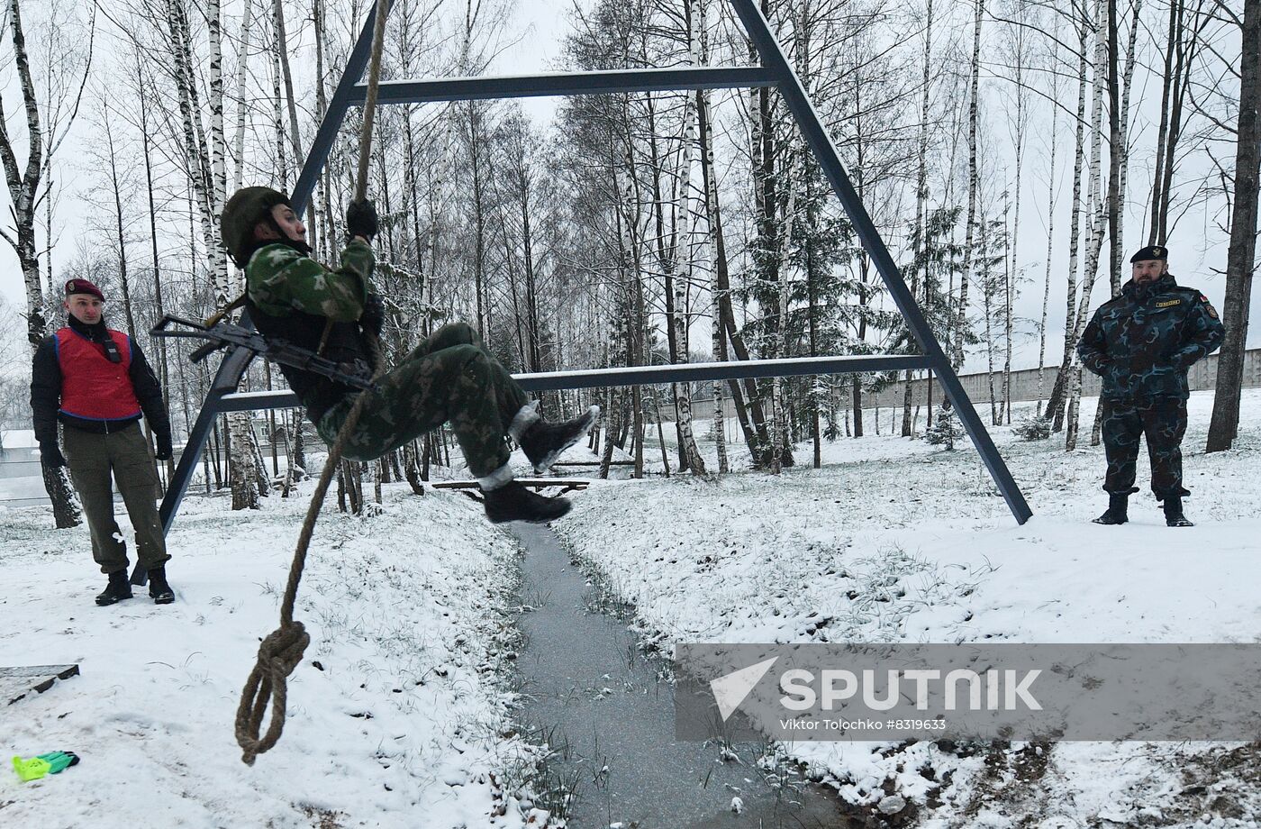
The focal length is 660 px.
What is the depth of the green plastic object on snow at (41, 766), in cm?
273.0
